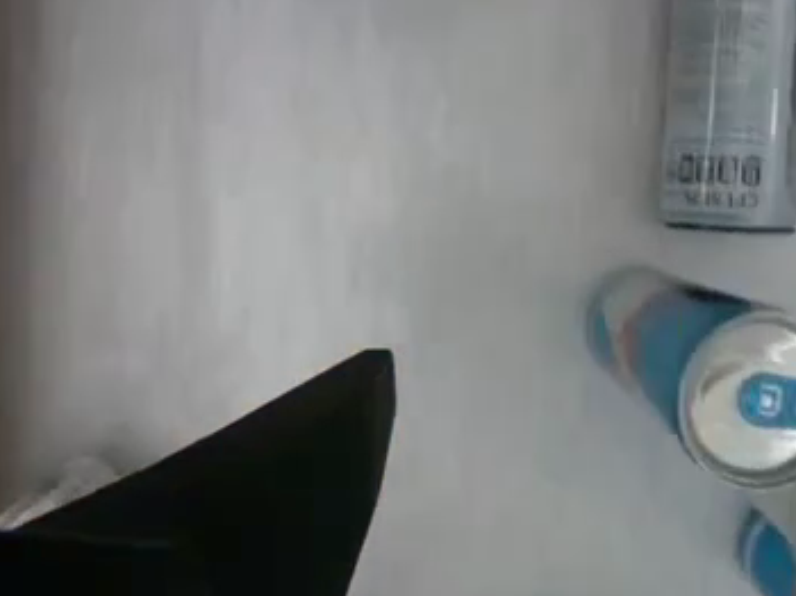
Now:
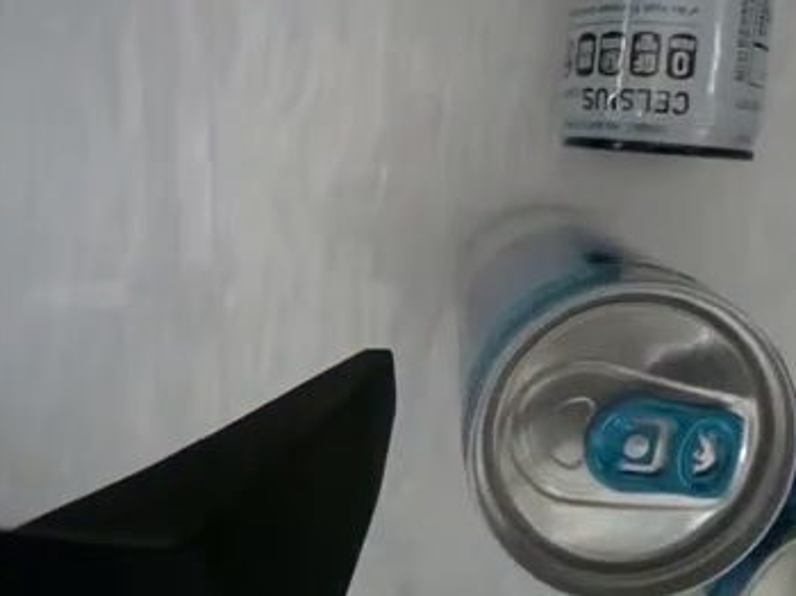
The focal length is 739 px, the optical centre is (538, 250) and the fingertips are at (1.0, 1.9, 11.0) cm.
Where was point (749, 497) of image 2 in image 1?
out of view
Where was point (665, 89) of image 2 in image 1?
[741, 192]
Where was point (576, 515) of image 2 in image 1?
[734, 441]
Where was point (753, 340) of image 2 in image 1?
out of view
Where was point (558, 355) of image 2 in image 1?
[721, 353]
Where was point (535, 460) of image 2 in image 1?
[712, 411]
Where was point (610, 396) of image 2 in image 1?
[750, 375]
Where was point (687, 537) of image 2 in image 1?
[794, 456]
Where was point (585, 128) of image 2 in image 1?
[684, 216]
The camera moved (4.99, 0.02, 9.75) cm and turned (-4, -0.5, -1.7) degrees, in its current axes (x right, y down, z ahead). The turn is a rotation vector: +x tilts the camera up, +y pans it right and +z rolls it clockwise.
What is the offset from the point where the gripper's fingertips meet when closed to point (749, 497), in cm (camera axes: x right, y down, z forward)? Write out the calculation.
Match in image 1: out of view, so can't triangulate
Depth by eye ≈ 11.5 cm
Right of the camera = (x - centre x) · depth / focal length = (749 - 538) · 11.5 / 739 = 3.3 cm
Down from the camera = (y - centre y) · depth / focal length = (497 - 250) · 11.5 / 739 = 3.8 cm
Offset = (right, down, depth) - fingertips = (3.3, 3.8, 11.5) - (1.0, 1.9, 11.0) = (2.3, 1.9, 0.5) cm
Between the fingers? no
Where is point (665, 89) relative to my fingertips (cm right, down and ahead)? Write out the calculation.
Match in image 1: (741, 192)
Lens distortion: small
Without the rotation = (741, 192) rotated by (4, 0.5, 1.7) degrees = (752, 146)
Disparity in x = 752 - 665 = 87 px
Pixels from centre = 752 - 538 = 214 px
Depth = (focal length · move right - pixels from centre · move ahead) / disparity = (739 · 4.99 - 214 · 9.75) / 87 = (3687.61 - 2086.5) / 87 = 1601.11 / 87 = 18.4 cm
Right of the camera = (x - centre x) · depth / focal length = (665 - 538) · 18.4 / 739 = 3.2 cm
Down from the camera = (y - centre y) · depth / focal length = (89 - 250) · 18.4 / 739 = -4.0 cm
Offset = (right, down, depth) - fingertips = (3.2, -4.0, 18.4) - (1.0, 1.9, 11.0) = (2.2, -5.9, 7.4) cm
Between the fingers? no
